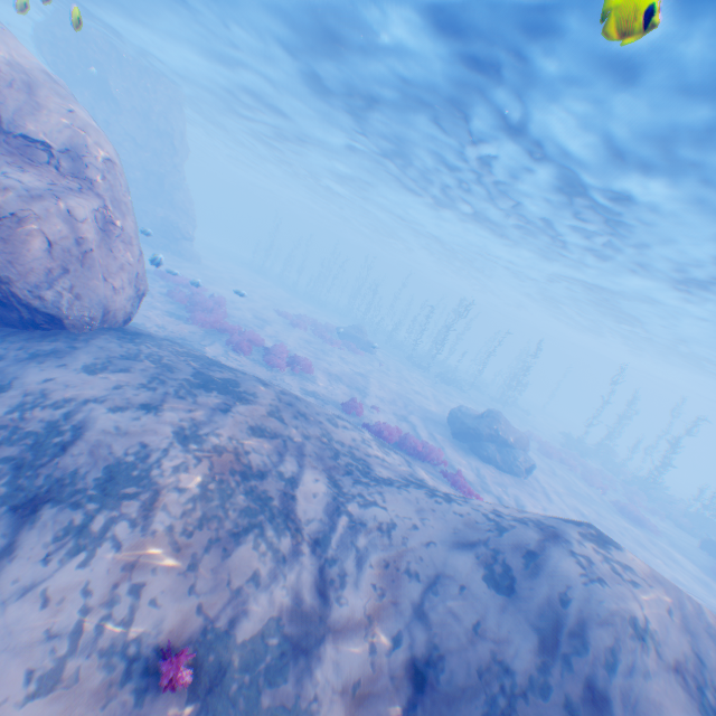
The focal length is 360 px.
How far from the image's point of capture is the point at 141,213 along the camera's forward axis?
2922 cm

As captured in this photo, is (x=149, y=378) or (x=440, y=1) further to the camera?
(x=440, y=1)

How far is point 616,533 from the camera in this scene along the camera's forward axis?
53.9 ft

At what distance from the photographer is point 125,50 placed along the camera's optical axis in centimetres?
2714

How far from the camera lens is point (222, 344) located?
1611 centimetres

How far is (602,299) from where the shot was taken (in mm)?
30391

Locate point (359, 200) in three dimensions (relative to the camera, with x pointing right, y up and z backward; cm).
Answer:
(18, 1712, -3900)

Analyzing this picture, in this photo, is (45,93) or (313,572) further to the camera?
(45,93)

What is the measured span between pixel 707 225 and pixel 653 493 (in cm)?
2625

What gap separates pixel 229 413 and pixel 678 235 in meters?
19.0

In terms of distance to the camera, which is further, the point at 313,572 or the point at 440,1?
the point at 440,1

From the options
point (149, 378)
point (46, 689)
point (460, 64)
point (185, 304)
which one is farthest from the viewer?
point (185, 304)

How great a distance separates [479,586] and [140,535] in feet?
14.5

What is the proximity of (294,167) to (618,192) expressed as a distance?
107 feet

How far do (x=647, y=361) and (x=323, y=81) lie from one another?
5665 cm

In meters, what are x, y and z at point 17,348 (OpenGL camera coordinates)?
(-6.38, 0.18, -6.70)

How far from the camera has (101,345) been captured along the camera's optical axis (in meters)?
7.41

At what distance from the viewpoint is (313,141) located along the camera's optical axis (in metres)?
26.5

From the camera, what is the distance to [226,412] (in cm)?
672

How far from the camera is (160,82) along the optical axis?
95.1 ft

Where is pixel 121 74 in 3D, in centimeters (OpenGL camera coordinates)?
(-1826, 2188, -2762)

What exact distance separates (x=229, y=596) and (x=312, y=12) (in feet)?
55.8

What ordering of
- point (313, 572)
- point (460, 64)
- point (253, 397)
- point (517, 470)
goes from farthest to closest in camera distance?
1. point (517, 470)
2. point (460, 64)
3. point (253, 397)
4. point (313, 572)
